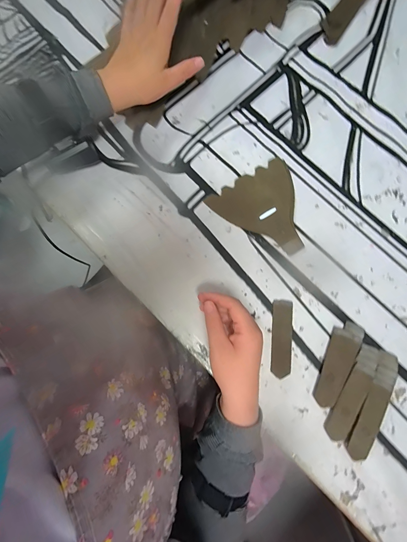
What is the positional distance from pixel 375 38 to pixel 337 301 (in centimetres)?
47.5

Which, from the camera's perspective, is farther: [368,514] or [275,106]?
[275,106]

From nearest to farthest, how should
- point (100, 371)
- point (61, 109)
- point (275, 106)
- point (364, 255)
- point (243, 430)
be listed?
point (100, 371) < point (243, 430) < point (61, 109) < point (364, 255) < point (275, 106)

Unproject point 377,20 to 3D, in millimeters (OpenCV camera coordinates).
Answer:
(314, -451, 477)

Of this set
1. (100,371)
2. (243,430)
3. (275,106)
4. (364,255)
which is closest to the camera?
(100,371)

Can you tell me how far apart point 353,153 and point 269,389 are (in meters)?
0.391

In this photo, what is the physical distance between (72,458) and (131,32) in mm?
518

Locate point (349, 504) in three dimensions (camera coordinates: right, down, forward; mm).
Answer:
(183, 294, 332)

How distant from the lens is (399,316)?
0.385 m

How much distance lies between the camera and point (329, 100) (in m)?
0.448

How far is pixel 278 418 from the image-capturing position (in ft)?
1.165

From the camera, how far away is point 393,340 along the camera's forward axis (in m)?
0.374

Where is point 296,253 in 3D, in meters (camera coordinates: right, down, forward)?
(0.139, -0.027, 0.396)

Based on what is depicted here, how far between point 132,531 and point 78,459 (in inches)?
2.75

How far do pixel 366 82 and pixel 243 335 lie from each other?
481 millimetres

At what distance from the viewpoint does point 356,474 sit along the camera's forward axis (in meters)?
0.342

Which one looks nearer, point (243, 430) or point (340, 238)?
point (243, 430)

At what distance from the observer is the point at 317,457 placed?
0.346 m

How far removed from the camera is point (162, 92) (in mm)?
389

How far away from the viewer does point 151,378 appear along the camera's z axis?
314 millimetres

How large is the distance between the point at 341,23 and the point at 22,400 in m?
0.727

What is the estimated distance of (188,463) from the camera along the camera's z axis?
35.5cm

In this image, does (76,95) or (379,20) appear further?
(379,20)
